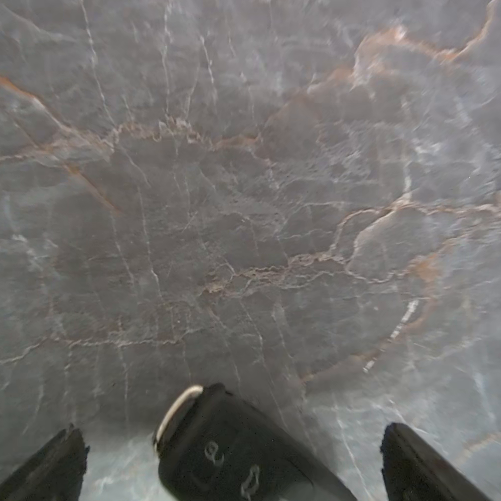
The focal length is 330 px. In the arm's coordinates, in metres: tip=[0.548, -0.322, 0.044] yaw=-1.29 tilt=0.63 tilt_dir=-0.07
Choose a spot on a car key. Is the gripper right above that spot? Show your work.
Car key: pixel (253, 485)
Where the gripper would land: (232, 447)
Gap right in the image: about 0.006 m
Gap up in the image: about -0.011 m
Image right, in the arm's axes = (cos(yaw), sin(yaw)) = (cos(-1.29), sin(-1.29)) = (0.277, -0.961)
Image up, in the arm's axes = (-sin(yaw), cos(yaw)) = (0.961, 0.277)
Move = gap right * image right + gap up * image up = 0.006 * (0.277, -0.961) + (-0.011) * (0.961, 0.277) = (-0.009, -0.009) m
Target = tip + move = (0.548, -0.322) + (-0.009, -0.009) = (0.539, -0.331) m
Distance to move = sqrt((-0.009)^2 + (-0.009)^2) = 0.013 m
Lined up (within 0.02 m)? 0.013 < 0.02, so yes
